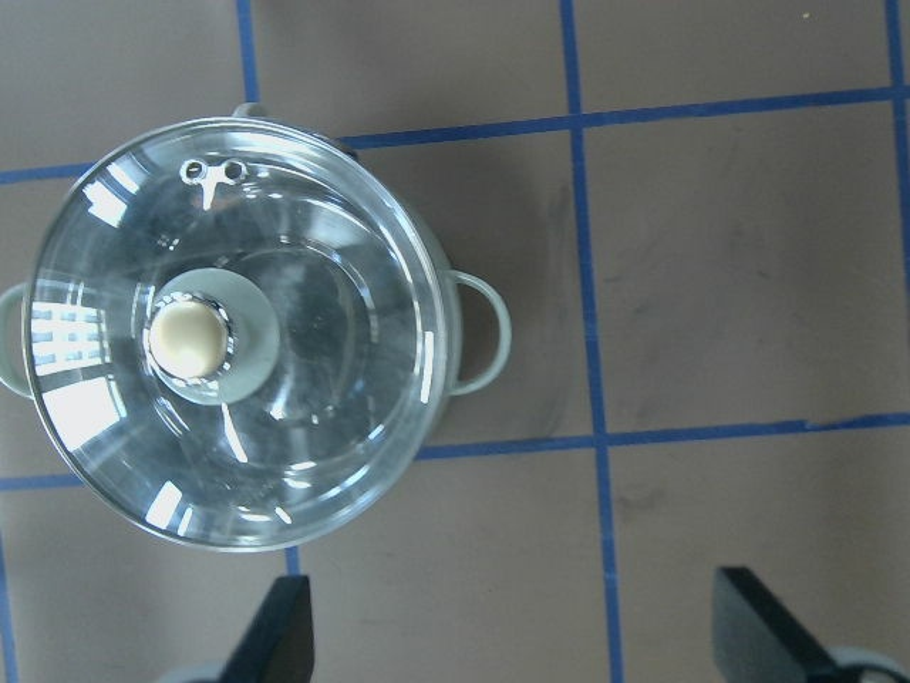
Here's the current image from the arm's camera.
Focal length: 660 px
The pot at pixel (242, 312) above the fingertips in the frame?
Yes.
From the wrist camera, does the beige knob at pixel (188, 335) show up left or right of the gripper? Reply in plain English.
With the gripper as reference, the beige knob at pixel (188, 335) sits to the left.
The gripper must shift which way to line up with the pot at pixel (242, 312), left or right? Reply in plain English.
To center on the pot at pixel (242, 312), the arm must translate left.
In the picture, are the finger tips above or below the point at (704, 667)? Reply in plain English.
In the picture, the finger tips are above the point at (704, 667).
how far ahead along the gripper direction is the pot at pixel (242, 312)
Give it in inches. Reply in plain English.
The remaining forward travel before the fingers are even with the pot at pixel (242, 312) is 7.7 inches.
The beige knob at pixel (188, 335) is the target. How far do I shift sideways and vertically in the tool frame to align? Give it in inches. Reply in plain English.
To line the gripper up with the beige knob at pixel (188, 335) in its own frame, it should move 5.7 inches to the left and 1.8 inches up.
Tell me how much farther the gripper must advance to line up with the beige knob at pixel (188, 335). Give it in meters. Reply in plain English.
The beige knob at pixel (188, 335) lies ahead of the gripper tips, along the gripper axis, by 0.170 meters.
